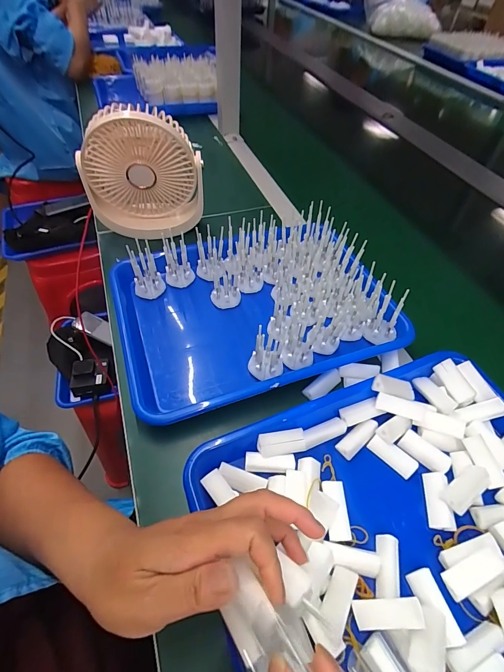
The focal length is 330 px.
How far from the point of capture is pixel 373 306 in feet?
1.298

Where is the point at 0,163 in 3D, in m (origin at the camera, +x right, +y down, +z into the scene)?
(-0.800, -0.547, 1.046)

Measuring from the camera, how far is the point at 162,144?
0.436 meters

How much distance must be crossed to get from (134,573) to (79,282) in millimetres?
864

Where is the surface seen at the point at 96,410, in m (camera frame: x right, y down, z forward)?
(-0.336, 0.161, 0.710)

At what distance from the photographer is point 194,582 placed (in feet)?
0.571

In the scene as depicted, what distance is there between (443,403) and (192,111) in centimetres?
82.7

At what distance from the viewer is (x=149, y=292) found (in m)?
0.427

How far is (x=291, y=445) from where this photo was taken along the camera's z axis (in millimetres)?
313

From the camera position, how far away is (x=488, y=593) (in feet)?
0.809

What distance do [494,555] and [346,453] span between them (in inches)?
5.14

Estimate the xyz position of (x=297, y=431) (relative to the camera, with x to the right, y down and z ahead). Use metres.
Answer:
(0.044, 0.094, 0.320)

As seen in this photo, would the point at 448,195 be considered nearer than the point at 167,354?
No

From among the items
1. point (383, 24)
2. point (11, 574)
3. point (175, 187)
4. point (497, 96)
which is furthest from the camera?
point (383, 24)

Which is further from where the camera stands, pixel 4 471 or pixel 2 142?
pixel 2 142

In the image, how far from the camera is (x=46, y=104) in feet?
3.002

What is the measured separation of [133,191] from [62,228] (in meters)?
0.511

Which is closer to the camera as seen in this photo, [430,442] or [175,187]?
[430,442]

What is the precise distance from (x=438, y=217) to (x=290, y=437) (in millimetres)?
1257

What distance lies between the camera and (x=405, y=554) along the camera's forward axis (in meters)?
0.272

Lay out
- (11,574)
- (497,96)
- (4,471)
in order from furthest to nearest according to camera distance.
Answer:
(497,96), (4,471), (11,574)

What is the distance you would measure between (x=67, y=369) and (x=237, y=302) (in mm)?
501

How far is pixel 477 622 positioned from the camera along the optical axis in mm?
249
